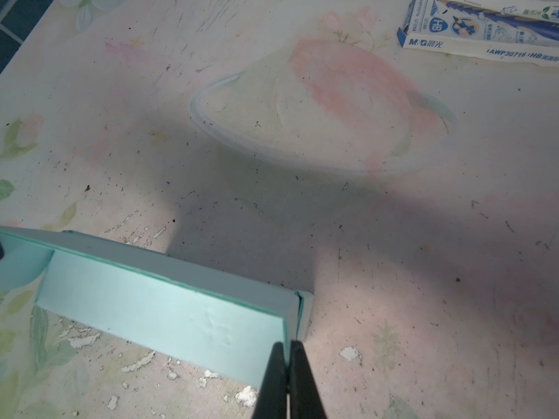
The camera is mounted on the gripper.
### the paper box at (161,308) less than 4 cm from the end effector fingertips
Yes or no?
no

